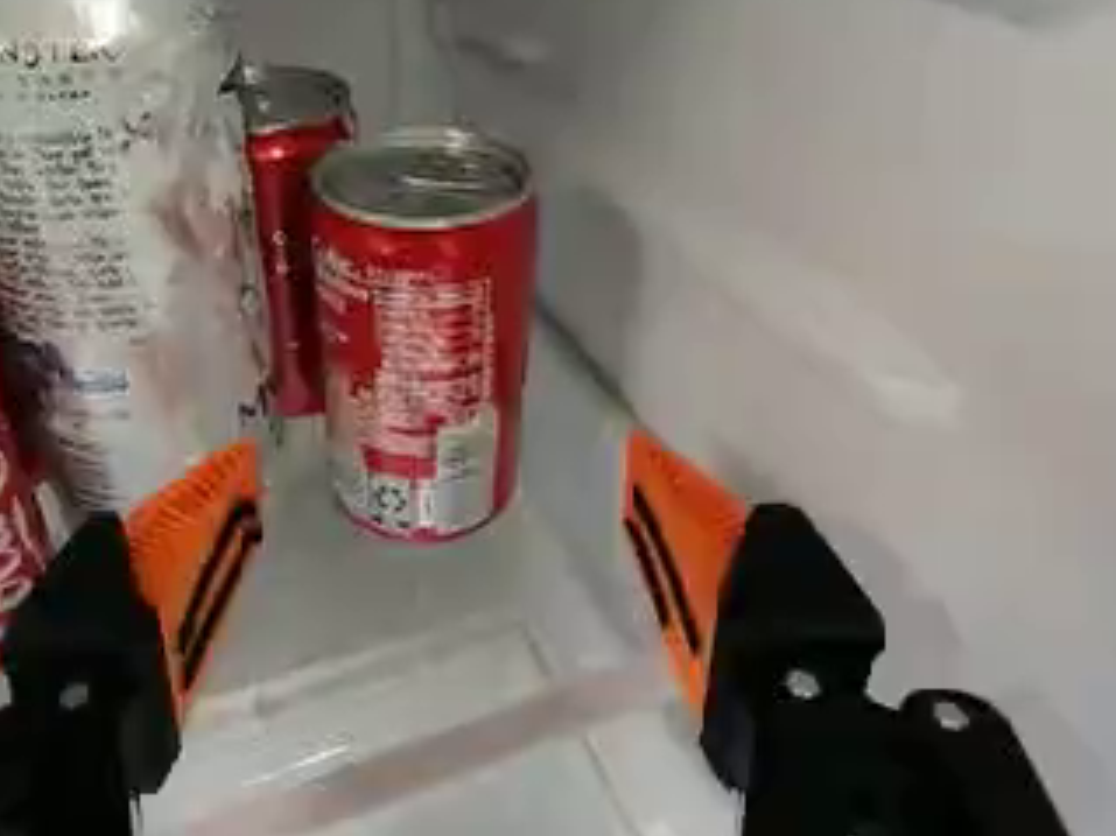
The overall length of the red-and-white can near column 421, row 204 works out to 113 mm.
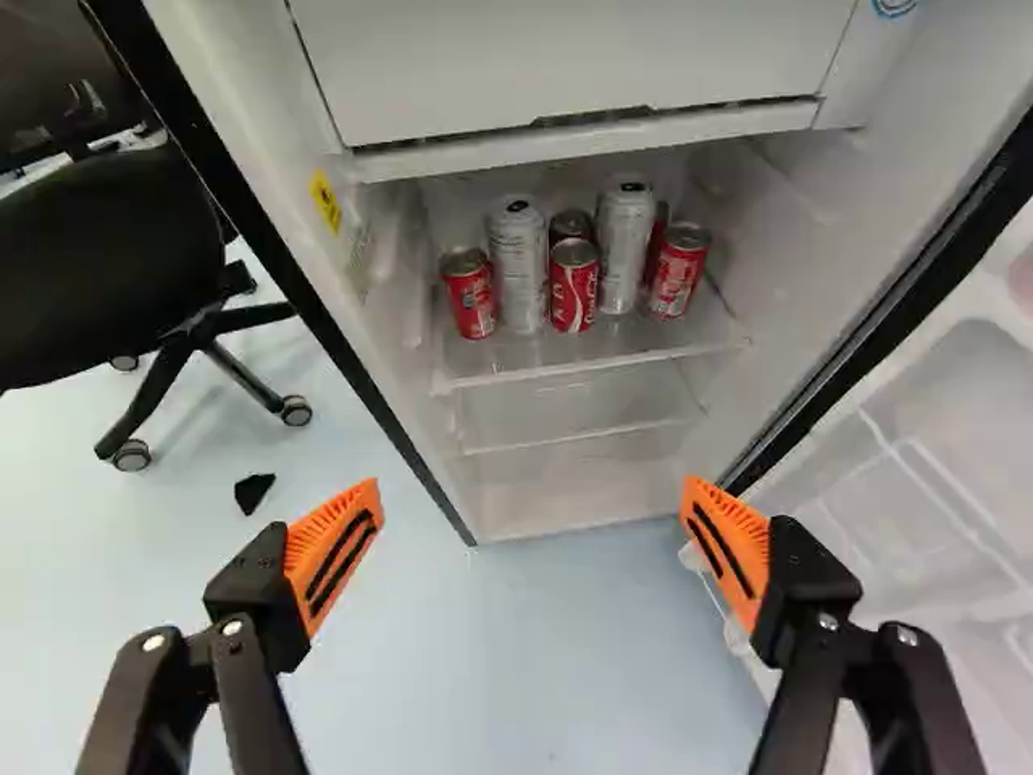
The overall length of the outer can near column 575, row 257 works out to 109 mm.
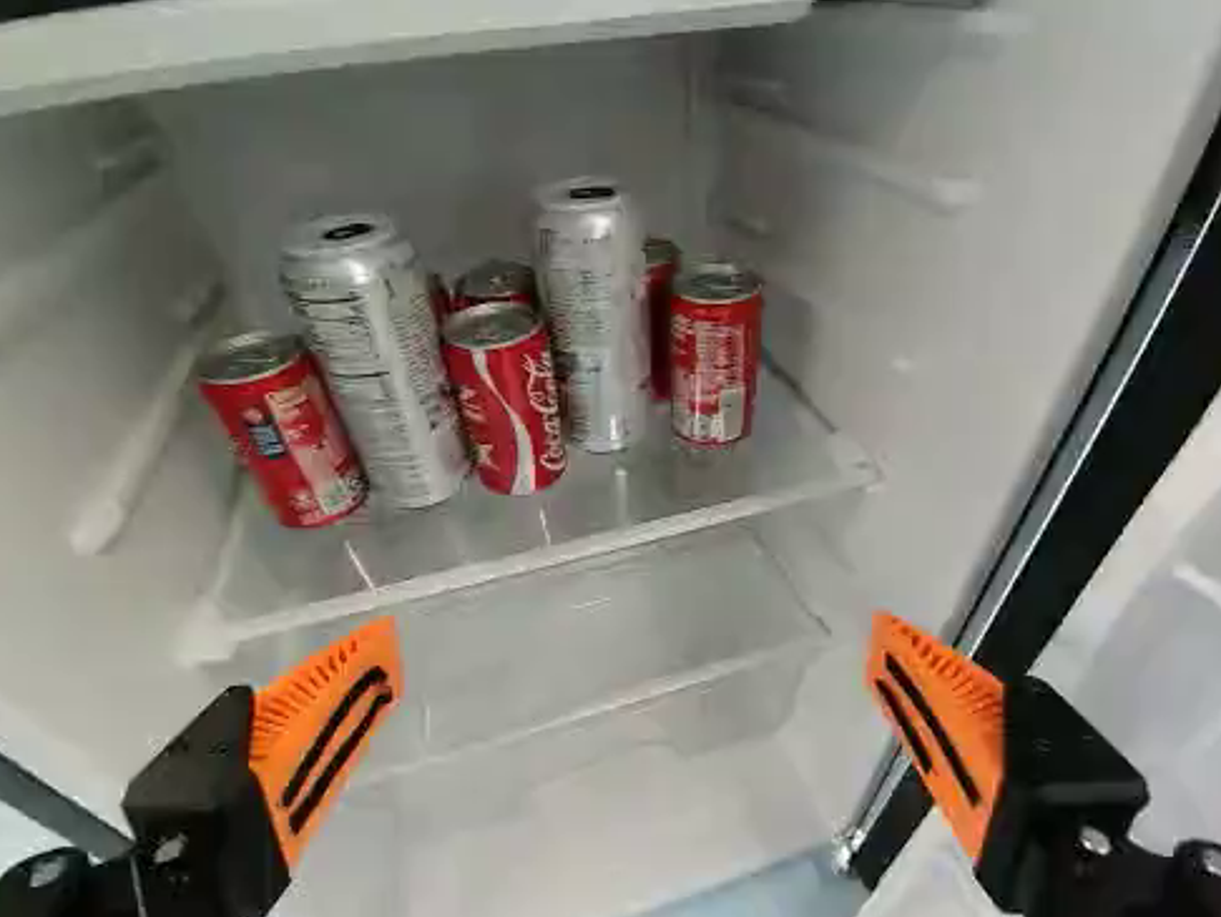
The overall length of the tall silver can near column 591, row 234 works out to 158 mm.
